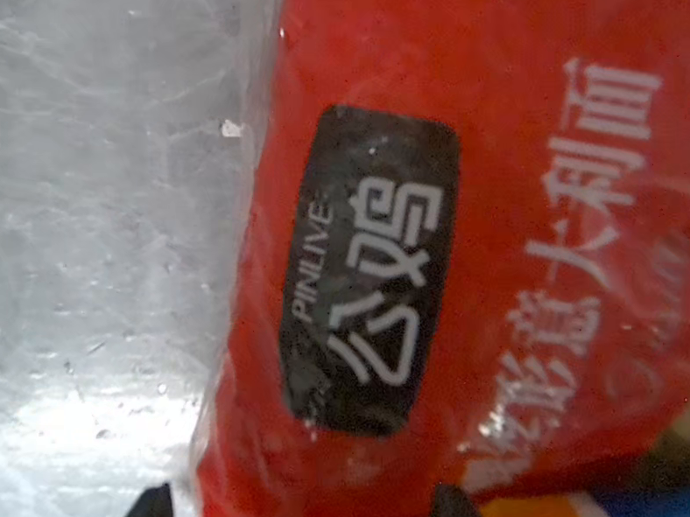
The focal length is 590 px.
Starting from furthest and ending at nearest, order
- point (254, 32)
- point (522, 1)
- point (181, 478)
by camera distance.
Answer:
point (181, 478)
point (254, 32)
point (522, 1)

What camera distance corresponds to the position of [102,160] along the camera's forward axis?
132mm

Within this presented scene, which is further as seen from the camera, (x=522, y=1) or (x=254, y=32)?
(x=254, y=32)

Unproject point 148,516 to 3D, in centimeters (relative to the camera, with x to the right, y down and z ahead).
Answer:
(-2.9, 3.4, 8.7)

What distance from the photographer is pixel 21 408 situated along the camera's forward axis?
14.3 cm

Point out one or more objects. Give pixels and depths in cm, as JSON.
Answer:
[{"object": "red macaroni bag", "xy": [510, 83], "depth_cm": 8.6}]

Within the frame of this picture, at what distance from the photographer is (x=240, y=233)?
13.9cm

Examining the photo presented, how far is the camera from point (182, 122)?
0.13m

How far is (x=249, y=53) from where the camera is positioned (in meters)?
0.13

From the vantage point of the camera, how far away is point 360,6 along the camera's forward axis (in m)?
0.09

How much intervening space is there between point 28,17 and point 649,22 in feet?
0.41

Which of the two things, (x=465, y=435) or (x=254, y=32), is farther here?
(x=254, y=32)

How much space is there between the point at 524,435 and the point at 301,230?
49 millimetres

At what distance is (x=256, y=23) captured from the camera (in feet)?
0.42

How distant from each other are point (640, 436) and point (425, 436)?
3.7cm

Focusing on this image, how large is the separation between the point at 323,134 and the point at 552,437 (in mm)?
61

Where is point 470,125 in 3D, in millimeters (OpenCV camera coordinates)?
(18, -19, 87)

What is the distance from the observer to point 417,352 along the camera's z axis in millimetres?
97
